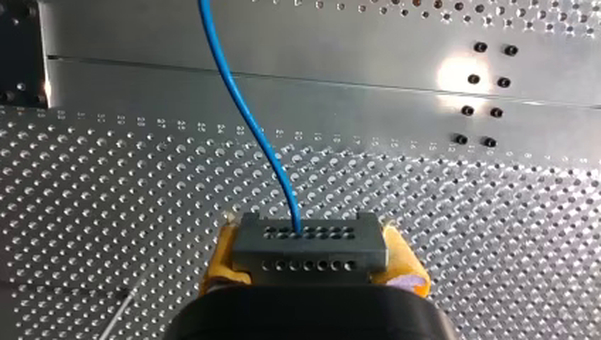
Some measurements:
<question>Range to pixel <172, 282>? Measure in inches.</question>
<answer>about 19.3 in</answer>
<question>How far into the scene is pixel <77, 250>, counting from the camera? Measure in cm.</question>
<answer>about 47.7 cm</answer>
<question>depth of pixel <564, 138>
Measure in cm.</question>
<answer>about 44.1 cm</answer>
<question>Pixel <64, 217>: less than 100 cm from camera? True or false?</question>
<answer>true</answer>
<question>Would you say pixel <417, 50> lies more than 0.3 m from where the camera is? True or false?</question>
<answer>true</answer>
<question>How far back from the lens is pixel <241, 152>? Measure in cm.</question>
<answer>about 44.6 cm</answer>
